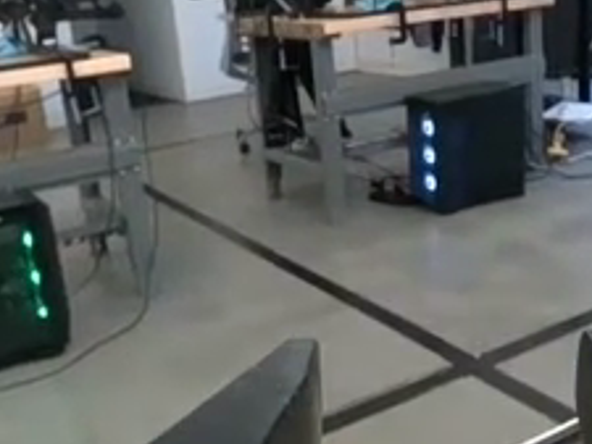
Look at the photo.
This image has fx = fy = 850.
range delta the surface at <459, 198> minus the surface at <24, 306> (metres) ... 0.94
est. distance the surface at <340, 290> to the surface at <177, 148> (metres) ... 2.39
distance between the surface at <32, 285> and the surface at <459, 198> (metres) ... 1.72
the surface at <267, 119> camera distance (metres) ... 3.77
the surface at <32, 285> depth from viewpoint (metres) ... 2.49
